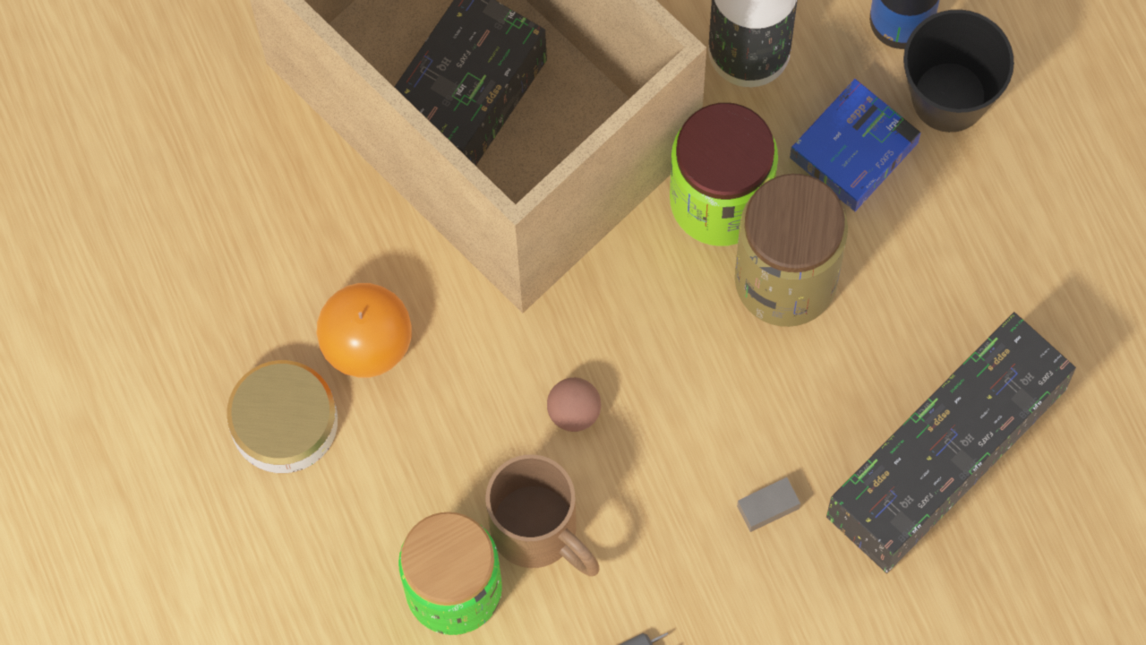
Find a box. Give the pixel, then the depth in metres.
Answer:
(855, 144), 2.819 metres

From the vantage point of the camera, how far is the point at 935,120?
281.9 centimetres

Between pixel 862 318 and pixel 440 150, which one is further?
pixel 862 318

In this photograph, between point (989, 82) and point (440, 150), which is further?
point (989, 82)

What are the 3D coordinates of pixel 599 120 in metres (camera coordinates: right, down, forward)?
(0.021, -0.164, 2.854)

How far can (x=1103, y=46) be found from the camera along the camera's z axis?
113.01 inches

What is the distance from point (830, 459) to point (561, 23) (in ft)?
1.367

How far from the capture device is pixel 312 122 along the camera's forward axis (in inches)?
112.57

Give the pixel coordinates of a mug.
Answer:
(535, 515)

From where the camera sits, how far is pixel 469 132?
2.778 metres

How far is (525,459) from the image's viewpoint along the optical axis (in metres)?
2.683

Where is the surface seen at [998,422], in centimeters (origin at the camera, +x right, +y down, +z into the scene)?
(32.8, 7.7, 270.9)

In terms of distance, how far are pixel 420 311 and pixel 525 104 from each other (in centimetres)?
19.4

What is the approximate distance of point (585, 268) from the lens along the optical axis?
282.0cm

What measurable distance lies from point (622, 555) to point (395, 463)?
0.194 metres

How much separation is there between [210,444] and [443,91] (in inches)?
13.16

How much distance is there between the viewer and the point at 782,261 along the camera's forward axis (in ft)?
8.737

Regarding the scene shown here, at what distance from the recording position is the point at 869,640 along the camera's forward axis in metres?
2.729

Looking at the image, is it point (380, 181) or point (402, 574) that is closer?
point (402, 574)
